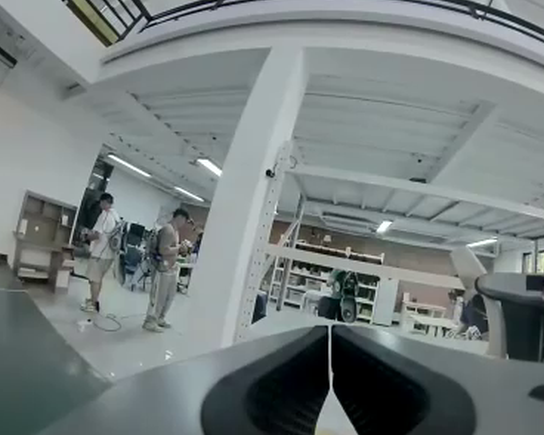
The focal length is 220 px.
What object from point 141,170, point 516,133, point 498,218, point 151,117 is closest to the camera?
point 498,218

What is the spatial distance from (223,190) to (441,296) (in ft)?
14.101

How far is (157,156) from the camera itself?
4.646m

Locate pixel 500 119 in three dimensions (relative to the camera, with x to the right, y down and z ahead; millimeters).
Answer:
(1965, -925, 1231)

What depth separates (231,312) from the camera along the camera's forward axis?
3.272ft

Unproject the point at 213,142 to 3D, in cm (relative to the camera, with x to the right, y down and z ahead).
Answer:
(-97.3, -120.2, 361.1)

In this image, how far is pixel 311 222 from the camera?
14.481 feet

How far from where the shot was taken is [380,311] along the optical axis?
365.0cm

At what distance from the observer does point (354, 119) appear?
2.104 meters

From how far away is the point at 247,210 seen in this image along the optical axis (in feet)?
3.378

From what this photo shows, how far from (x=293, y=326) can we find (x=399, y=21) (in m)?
2.022

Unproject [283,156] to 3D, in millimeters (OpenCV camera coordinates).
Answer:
(52, -324, 1163)

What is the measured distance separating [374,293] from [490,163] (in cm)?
299.5

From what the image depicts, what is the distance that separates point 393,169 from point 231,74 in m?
2.420

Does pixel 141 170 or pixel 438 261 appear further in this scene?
pixel 141 170

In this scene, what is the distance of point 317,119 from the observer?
91.26 inches

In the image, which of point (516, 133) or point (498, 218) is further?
point (516, 133)

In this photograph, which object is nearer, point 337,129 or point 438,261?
point 337,129

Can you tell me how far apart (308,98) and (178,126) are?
225.4 cm

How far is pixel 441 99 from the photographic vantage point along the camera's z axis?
1.419m

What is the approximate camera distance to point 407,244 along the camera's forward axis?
3.751m

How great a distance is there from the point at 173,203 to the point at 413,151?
197.70 inches

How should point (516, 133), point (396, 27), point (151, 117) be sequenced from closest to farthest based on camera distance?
point (396, 27) < point (516, 133) < point (151, 117)
